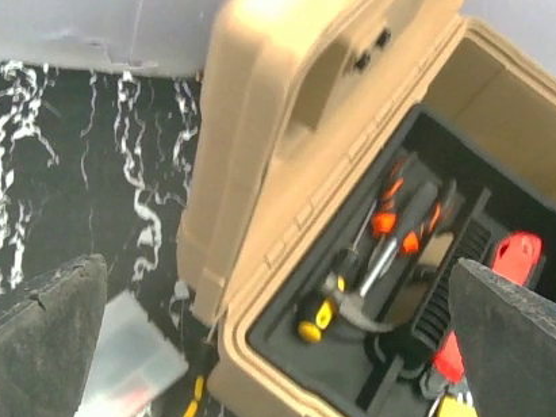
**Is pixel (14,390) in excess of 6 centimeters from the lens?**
yes

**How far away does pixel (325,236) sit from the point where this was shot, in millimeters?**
About 421 millimeters from the camera.

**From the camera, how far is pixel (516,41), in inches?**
It's roughly 28.9 inches from the lens.

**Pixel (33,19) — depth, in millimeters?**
Around 573 millimeters.

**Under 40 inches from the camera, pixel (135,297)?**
yes

